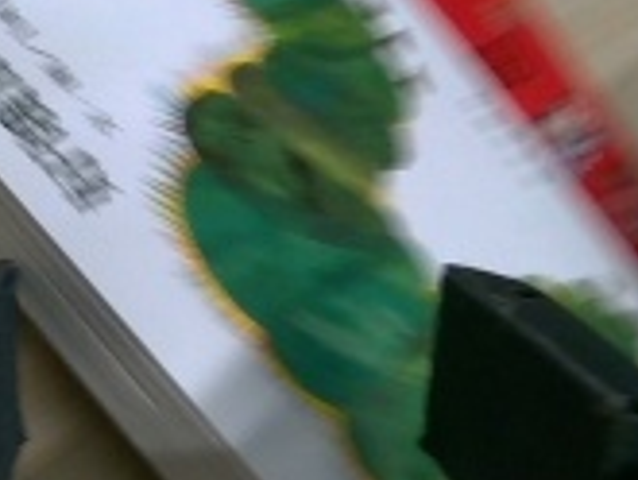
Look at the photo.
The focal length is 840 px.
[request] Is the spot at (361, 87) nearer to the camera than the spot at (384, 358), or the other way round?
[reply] spot at (384, 358)
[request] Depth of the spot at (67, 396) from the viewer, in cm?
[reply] 12.2
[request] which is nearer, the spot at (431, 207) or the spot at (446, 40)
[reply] spot at (431, 207)
